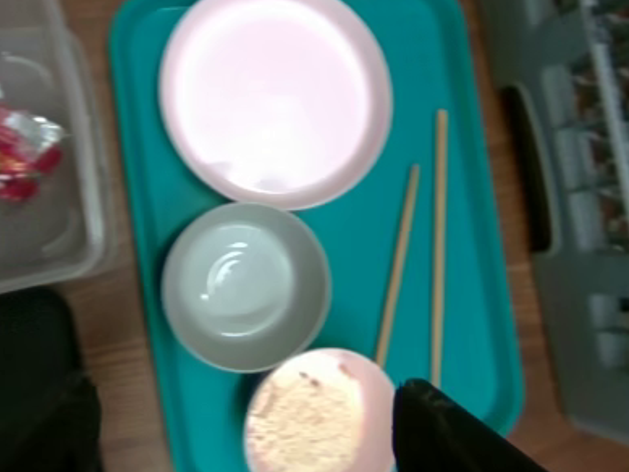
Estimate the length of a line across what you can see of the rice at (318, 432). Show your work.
True size ~ 9.2 cm
Edges: (269, 379), (349, 466)
Size in pixels = sqrt((349 - 269)**2 + (466 - 379)**2) = 118 px
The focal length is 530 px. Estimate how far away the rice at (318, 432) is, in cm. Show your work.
Distance from the camera = focal length * true size / size in pixels = 530 * 9.2 / 118 = 41.3 cm
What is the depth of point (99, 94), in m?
0.403
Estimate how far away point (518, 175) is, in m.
0.482
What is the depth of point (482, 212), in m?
0.459
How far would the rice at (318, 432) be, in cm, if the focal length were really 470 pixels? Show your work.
Distance from the camera = focal length * true size / size in pixels = 470 * 9.2 / 118 = 36.6 cm
